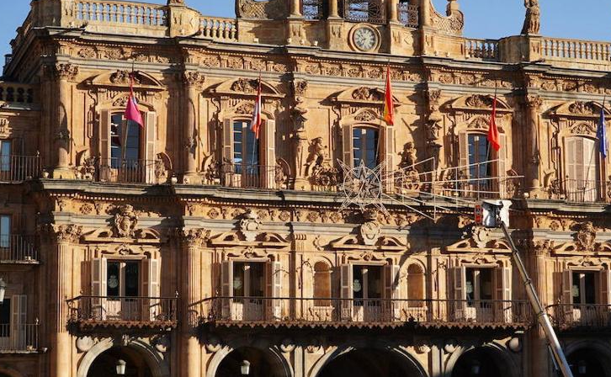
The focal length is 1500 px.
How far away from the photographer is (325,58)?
60.0m

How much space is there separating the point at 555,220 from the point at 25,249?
21.7m

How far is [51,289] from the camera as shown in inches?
2201

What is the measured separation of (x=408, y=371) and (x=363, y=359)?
377 centimetres

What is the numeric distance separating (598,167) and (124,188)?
66.7ft

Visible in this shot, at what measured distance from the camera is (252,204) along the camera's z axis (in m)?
58.5

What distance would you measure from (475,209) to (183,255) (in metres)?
12.1

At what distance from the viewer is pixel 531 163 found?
62.1m

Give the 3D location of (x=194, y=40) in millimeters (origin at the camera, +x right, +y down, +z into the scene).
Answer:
(-4274, -5712, 58080)

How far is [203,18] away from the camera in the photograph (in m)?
59.6

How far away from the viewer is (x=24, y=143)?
57946 mm

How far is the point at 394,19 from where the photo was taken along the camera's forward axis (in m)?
61.6

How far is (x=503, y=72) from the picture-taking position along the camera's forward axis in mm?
62458

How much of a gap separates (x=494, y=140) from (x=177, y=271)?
13927mm

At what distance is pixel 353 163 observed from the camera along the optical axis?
197ft

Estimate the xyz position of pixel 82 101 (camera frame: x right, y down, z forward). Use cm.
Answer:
(-850, -333, 5764)

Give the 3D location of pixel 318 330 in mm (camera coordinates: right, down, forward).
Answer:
(508, 5501, 58109)

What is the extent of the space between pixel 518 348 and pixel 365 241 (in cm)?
780
